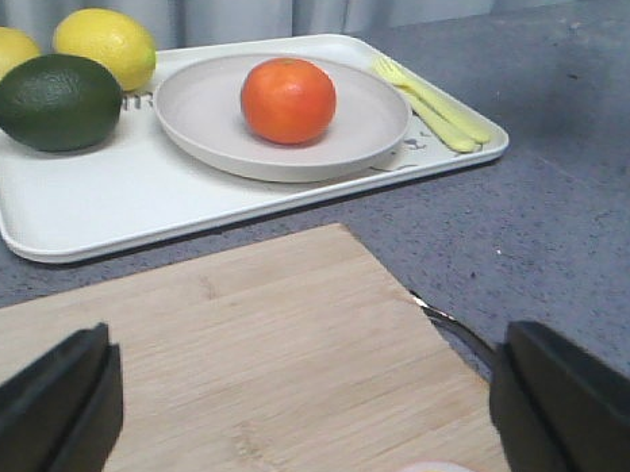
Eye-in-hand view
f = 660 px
(1) Work out how far the spot at (x=319, y=242) is from the camera's viewpoint. I need it in centimeters. Number only.
Solution: 38.6
(2) The spot at (x=10, y=191) or the spot at (x=358, y=457), which one's closer?
Solution: spot at (x=358, y=457)
(3) Which one is deeper in the image, the spot at (x=595, y=306) or the spot at (x=492, y=139)?
Solution: spot at (x=492, y=139)
(4) The spot at (x=385, y=145) — depth? I need it in centimeters. Number only.
Solution: 50.3
